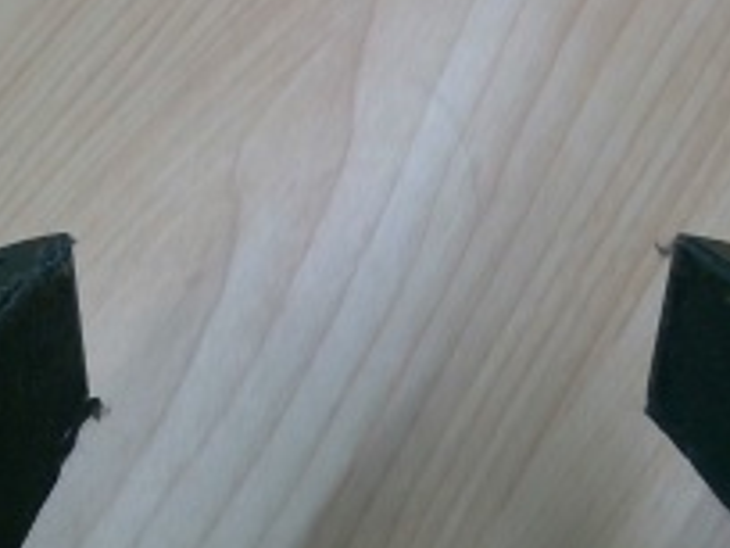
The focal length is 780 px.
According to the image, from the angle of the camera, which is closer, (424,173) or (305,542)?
(305,542)

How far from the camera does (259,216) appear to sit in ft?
0.53

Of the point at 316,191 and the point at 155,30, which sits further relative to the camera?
the point at 155,30

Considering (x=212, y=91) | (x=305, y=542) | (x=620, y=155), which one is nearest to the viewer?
(x=305, y=542)

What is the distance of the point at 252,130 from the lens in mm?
171

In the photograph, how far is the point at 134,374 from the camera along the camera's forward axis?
151mm

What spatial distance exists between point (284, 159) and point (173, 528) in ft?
0.26

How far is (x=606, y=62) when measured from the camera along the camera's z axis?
0.16m

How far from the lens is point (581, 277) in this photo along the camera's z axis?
145 millimetres

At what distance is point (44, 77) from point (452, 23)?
9.9 cm

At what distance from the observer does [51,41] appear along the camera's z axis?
19.2 cm

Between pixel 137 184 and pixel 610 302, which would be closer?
pixel 610 302

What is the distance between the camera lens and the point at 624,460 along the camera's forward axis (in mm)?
131

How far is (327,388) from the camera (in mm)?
144

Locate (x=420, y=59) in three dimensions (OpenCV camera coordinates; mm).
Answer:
(12, -46, 171)

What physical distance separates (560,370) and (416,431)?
0.03 m

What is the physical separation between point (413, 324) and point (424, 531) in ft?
0.12

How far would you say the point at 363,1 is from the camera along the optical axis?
180mm

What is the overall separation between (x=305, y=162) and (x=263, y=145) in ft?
0.04

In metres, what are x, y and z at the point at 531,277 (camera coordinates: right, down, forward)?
(0.030, 0.001, 0.146)

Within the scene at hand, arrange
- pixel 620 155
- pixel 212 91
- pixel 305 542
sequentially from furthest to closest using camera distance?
pixel 212 91, pixel 620 155, pixel 305 542

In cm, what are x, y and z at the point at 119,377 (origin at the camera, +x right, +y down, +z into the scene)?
(-4.9, 2.1, 15.2)

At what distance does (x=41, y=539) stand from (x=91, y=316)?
0.147ft
